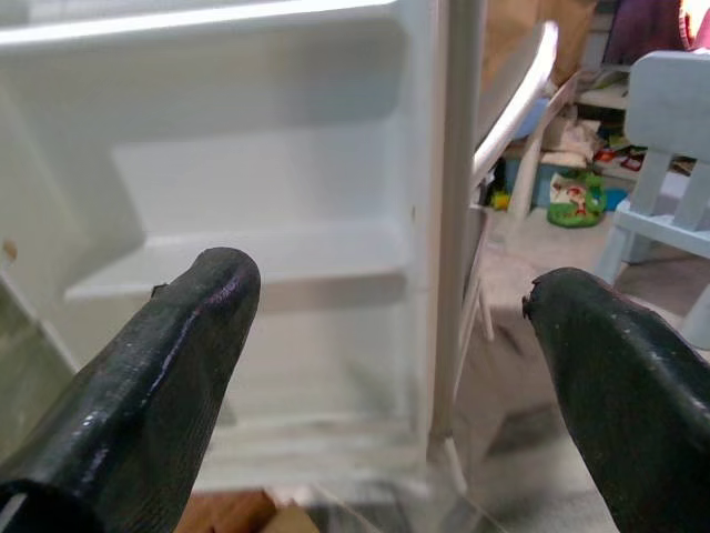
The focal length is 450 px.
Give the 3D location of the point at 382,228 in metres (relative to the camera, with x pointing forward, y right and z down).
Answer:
(0.435, 0.027, -0.033)

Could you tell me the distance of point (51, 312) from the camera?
455 mm

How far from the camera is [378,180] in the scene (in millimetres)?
411

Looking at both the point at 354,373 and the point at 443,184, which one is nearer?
the point at 443,184

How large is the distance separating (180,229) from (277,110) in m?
0.165

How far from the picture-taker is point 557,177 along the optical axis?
1.397 m

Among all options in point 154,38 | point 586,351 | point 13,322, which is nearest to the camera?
point 586,351

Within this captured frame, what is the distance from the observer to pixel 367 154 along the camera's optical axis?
39.7cm

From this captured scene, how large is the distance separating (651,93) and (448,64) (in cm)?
78.9

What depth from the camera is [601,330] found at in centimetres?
7.6

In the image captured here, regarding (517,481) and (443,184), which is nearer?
(443,184)

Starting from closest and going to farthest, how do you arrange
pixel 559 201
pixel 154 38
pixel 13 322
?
1. pixel 154 38
2. pixel 13 322
3. pixel 559 201

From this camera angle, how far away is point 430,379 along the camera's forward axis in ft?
1.626

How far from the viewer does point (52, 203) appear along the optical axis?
1.410 feet

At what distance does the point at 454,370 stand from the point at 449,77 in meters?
0.325

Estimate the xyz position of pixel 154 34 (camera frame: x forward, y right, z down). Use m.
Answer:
(0.293, -0.133, -0.151)

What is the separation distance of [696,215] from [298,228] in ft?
3.023

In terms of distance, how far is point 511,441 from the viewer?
885 millimetres

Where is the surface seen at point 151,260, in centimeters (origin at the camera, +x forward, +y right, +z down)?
(44.2, -20.3, -0.2)

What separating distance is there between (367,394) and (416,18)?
0.469m

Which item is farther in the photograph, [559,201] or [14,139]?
[559,201]

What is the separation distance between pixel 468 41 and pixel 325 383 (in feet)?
1.469

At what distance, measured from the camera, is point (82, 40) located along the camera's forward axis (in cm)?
30.2
